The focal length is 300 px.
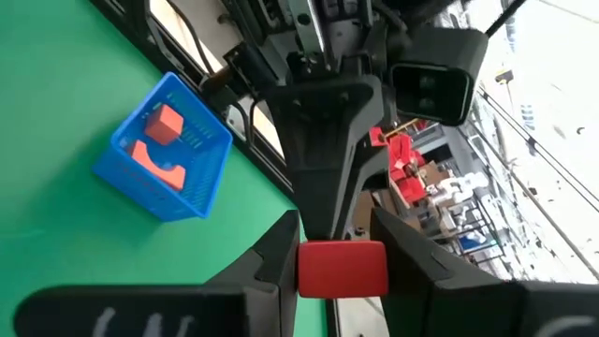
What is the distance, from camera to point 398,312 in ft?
0.240

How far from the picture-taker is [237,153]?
0.505m

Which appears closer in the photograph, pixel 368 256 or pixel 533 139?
pixel 368 256

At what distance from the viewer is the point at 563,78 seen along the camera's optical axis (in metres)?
3.033

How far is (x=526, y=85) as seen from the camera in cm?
348.1

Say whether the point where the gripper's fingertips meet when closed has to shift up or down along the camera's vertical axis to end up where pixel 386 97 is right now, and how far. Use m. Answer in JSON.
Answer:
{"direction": "up", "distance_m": 0.063}

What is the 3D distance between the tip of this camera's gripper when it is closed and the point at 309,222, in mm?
25

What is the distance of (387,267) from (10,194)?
27.2cm

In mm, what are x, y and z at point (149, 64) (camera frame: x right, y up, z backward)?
(-206, 146, -411)

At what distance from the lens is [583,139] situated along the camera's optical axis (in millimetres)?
2979

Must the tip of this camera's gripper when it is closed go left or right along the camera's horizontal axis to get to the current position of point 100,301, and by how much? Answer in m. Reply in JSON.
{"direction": "left", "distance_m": 0.034}

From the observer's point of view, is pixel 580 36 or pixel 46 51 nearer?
pixel 46 51

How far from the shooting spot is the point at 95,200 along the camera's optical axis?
0.269 m

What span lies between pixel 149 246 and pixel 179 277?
4.4 centimetres

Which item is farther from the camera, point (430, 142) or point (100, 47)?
point (430, 142)

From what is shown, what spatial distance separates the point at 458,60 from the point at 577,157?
402.6 centimetres

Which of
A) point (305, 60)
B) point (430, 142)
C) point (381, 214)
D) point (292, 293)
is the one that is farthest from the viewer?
point (430, 142)

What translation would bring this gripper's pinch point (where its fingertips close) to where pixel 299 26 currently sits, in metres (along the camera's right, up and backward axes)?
(-0.011, 0.083, -0.026)

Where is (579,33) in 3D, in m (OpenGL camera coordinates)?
(2.587, 1.274, -2.778)

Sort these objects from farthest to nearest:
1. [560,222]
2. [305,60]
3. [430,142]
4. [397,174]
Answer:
[430,142]
[560,222]
[397,174]
[305,60]

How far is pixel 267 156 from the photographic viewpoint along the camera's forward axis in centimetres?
55.8

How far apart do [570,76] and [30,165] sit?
4079mm

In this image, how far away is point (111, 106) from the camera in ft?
1.077

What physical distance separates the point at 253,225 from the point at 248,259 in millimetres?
399

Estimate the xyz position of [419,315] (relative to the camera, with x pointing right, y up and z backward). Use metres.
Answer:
(0.025, -0.030, -0.062)

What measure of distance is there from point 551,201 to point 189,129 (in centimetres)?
429.1

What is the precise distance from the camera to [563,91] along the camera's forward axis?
307.0 centimetres
